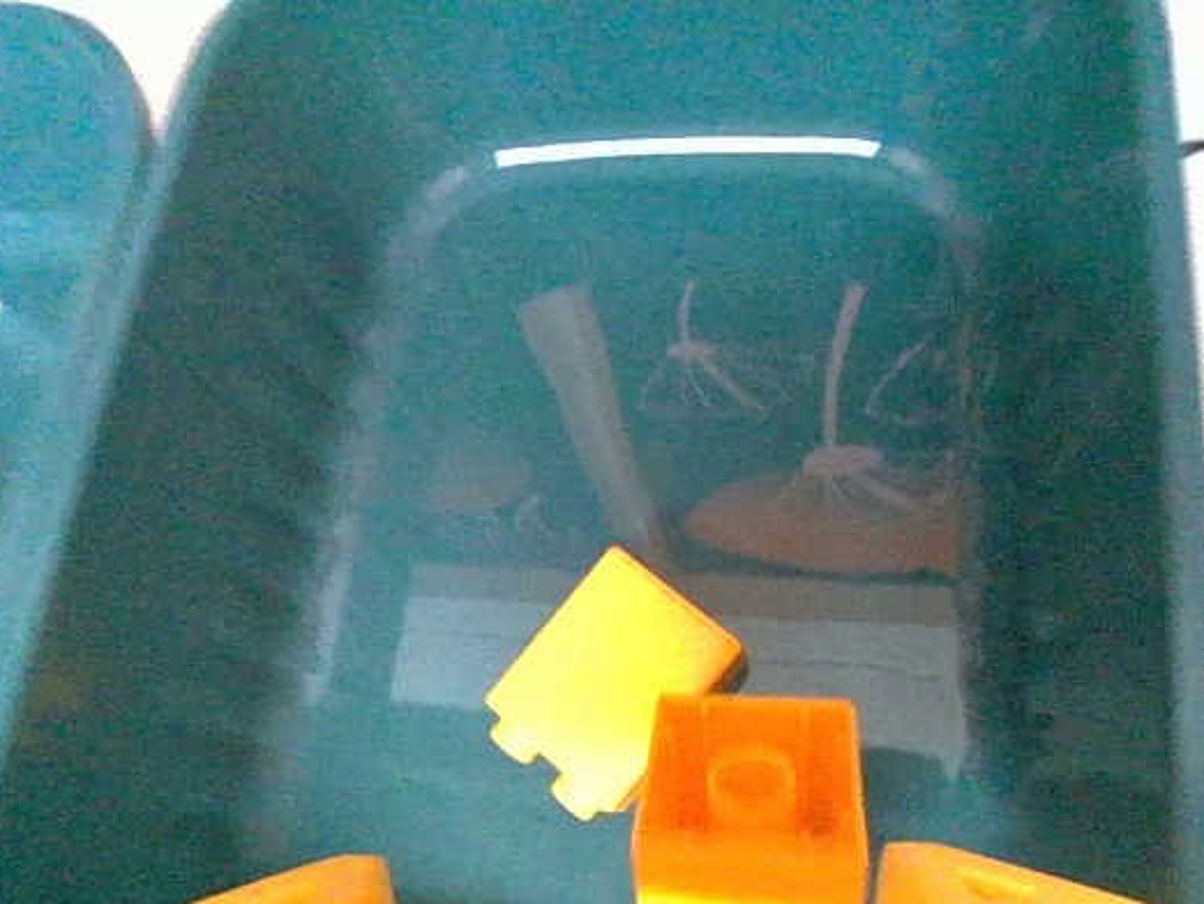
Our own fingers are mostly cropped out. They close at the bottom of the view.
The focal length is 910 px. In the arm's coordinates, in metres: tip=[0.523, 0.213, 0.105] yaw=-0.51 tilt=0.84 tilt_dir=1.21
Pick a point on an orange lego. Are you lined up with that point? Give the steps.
Orange lego: at (750, 854)
Where the gripper would land if lowered straight down: (670, 901)
Offset right in the picture ~ 0.012 m
Offset up in the picture ~ 0.005 m
Picture right, in the arm's axes = (cos(yaw), sin(yaw)) = (cos(-0.51), sin(-0.51)) = (0.873, -0.488)
Picture up, in the arm's axes = (-sin(yaw), cos(yaw)) = (0.488, 0.873)
Move = offset right * picture right + offset up * picture up = 0.012 * (0.873, -0.488) + 0.005 * (0.488, 0.873) = (0.013, -0.001) m
Goal = tip + move = (0.523, 0.213) + (0.013, -0.001) = (0.536, 0.212) m
Distance to move = sqrt(0.013**2 + (-0.001)**2) = 0.013 m
Lined up (within 0.02 m)? 0.013 < 0.02, so yes
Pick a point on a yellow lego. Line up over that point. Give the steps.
Yellow lego: at (612, 674)
Where the gripper would land if lowered straight down: (670, 901)
Offset right in the picture ~ -0.013 m
Offset up in the picture ~ 0.040 m
Picture right, in the arm's axes = (cos(yaw), sin(yaw)) = (cos(-0.51), sin(-0.51)) = (0.873, -0.488)
Picture up, in the arm's axes = (-sin(yaw), cos(yaw)) = (0.488, 0.873)
Move = offset right * picture right + offset up * picture up = -0.013 * (0.873, -0.488) + 0.040 * (0.488, 0.873) = (0.008, 0.041) m
Goal = tip + move = (0.523, 0.213) + (0.008, 0.041) = (0.531, 0.254) m
Distance to move = sqrt(0.008**2 + 0.041**2) = 0.042 m
Lined up to begin with (within 0.02 m)? 0.042 >= 0.02, so no
